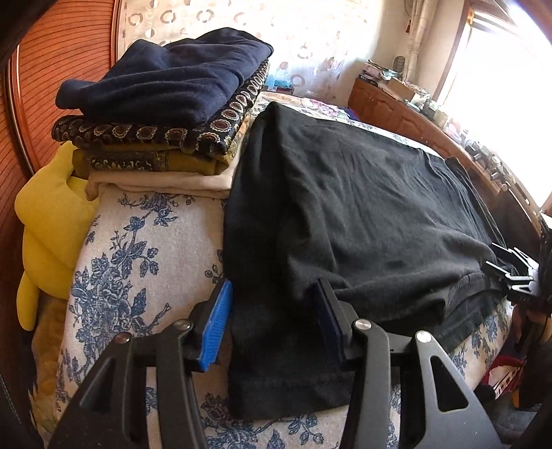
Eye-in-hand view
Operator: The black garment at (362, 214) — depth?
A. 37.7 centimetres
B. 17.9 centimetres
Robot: B.
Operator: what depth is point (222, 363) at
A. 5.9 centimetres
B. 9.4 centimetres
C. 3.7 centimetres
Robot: B.
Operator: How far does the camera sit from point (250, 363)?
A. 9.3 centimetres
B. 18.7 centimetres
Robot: A.
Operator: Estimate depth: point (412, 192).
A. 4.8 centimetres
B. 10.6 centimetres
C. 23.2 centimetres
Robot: C.
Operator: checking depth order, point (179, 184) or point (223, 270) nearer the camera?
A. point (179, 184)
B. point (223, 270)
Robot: B.
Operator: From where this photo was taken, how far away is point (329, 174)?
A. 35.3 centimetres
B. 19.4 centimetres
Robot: B.
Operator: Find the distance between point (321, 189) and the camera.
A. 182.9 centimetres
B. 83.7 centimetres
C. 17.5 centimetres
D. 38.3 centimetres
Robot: C.
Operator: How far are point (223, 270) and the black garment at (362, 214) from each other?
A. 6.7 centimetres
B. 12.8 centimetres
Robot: B.
